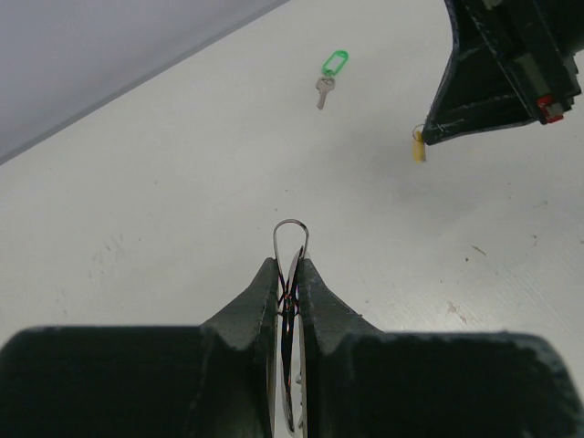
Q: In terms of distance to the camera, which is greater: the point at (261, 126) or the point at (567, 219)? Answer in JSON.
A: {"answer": "point at (261, 126)"}
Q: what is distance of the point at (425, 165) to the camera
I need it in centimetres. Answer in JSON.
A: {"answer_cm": 41.2}
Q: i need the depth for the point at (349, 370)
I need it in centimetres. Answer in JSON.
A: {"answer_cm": 4.3}
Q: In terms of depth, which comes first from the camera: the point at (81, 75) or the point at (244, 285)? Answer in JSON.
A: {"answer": "point at (244, 285)"}
